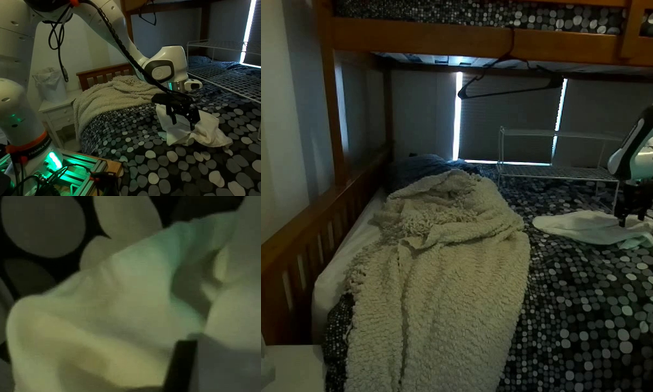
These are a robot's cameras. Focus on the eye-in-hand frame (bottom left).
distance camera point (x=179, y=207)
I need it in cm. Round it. 22 centimeters
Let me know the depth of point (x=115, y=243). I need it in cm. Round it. 25 centimeters
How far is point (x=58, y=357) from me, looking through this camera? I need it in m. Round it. 0.19 meters
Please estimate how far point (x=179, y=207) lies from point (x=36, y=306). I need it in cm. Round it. 8 centimeters
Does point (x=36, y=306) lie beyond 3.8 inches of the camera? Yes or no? Yes
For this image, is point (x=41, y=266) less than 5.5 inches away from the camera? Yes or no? No
